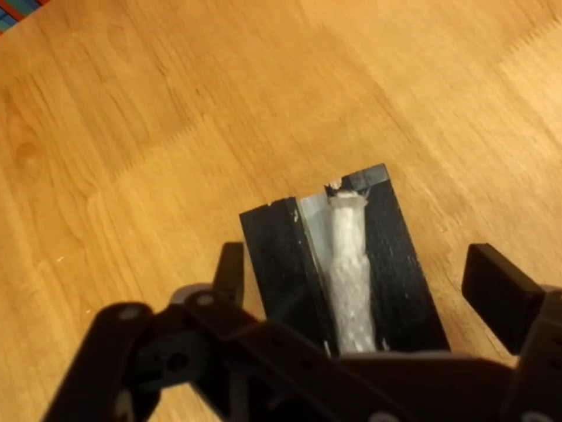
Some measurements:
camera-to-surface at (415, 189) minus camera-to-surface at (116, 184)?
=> -4.0 cm
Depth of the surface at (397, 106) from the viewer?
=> 24.9 cm
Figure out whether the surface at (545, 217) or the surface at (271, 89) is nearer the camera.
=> The surface at (545, 217)
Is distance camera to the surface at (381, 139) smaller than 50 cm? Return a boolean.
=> True
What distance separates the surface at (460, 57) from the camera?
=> 24.7 cm
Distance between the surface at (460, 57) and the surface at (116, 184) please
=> 22.3 cm
